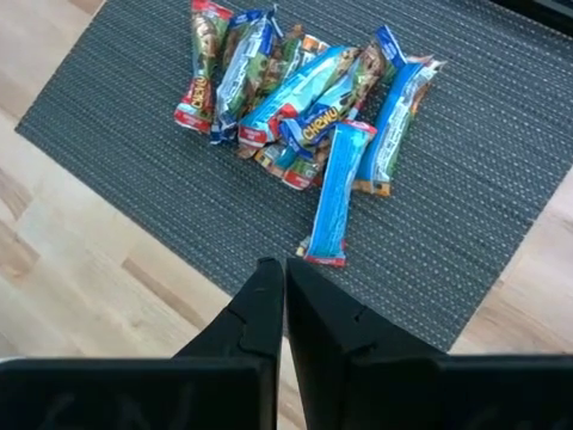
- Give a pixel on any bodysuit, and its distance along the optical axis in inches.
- I'd need a view that shows the bodysuit, and this one doesn't.
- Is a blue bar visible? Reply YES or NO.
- YES.
